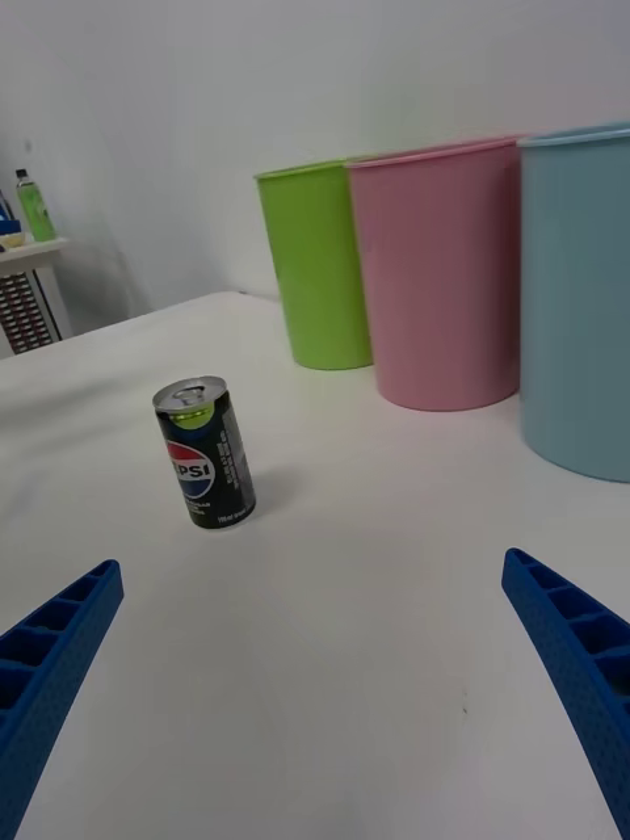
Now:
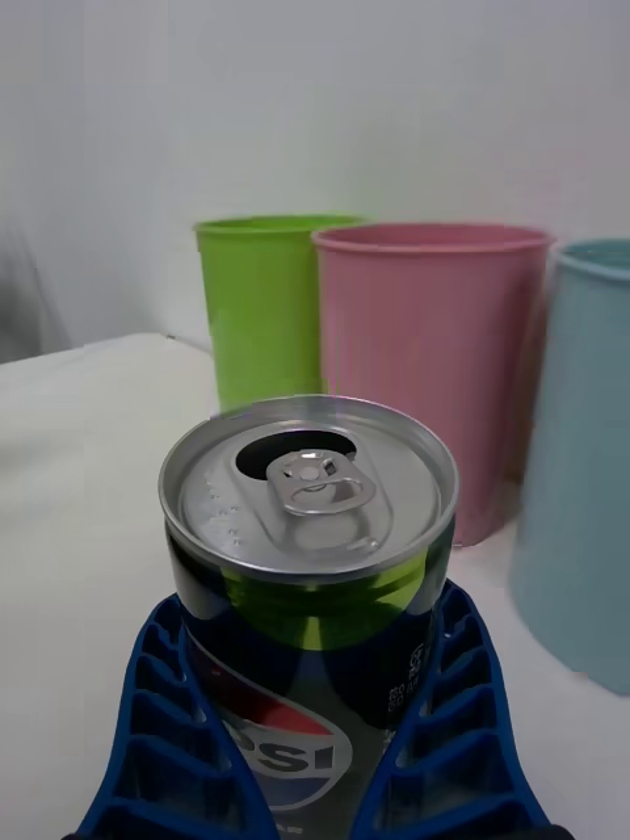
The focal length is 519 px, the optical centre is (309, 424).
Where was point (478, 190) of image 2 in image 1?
[485, 113]
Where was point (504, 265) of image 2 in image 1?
[488, 161]
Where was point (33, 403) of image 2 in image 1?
[136, 349]
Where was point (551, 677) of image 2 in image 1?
[545, 474]
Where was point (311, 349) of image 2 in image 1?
[355, 265]
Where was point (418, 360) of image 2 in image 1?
[429, 246]
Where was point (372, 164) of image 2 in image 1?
[397, 106]
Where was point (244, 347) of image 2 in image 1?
[301, 269]
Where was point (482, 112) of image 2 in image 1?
[482, 43]
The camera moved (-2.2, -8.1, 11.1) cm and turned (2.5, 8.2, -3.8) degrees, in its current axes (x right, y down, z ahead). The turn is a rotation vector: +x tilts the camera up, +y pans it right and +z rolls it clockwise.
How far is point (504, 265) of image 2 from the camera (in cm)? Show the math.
In image 1: (488, 161)
Lens distortion: small
With the camera's turn undone = (488, 161) rotated by (-2.5, -8.2, 3.8) degrees = (421, 208)
Parallax in x = 421 - 504 = -83 px
Pixels from centre = 421 - 309 = 112 px
Depth = (focal length × move right - pixels from centre × move ahead) / parallax = (519 × (-2.2) - 112 × 11.1) / (-83) = (-1141.8 - 1243.2) / (-83) = -2385 / (-83) = 28.7 cm
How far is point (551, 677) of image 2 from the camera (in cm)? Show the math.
In image 1: (545, 474)
Lens distortion: small
With the camera's turn undone = (545, 474) rotated by (-2.5, -8.2, 3.8) degrees = (457, 506)
Parallax in y = 506 - 677 = -171 px
Pixels from centre = 506 - 424 = 82 px
Depth = (focal length × move down - pixels from centre × move ahead) / parallax = (519 × (-8.1) - 82 × 11.1) / (-171) = (-4203.9 - 910.2) / (-171) = -5114.1 / (-171) = 29.9 cm
